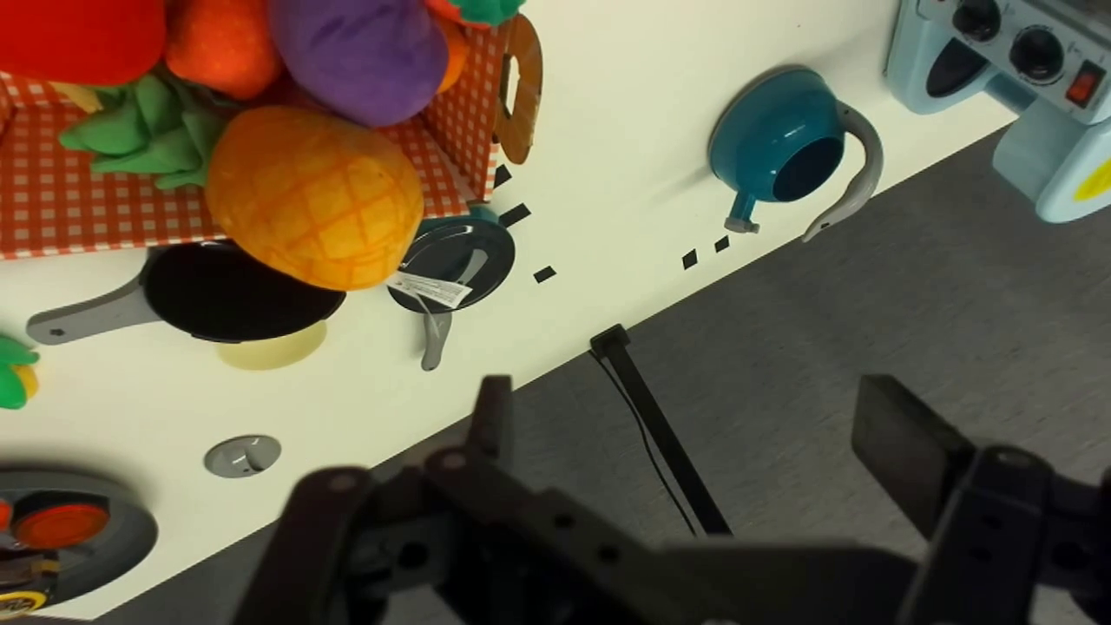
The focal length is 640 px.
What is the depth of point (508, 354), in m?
0.750
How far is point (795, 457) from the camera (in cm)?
104.5
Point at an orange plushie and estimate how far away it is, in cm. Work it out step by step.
Location: (314, 196)
Edge pixels: (280, 271), (346, 121)
Span in the image = √((346 − 280)² + (271 − 121)²) = 164 px
Physical span ≈ 7.6 cm
Distance = focal length × physical span ÷ span in the image = 640 × 7.6 ÷ 164 = 29.7 cm
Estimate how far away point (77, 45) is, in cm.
24.6
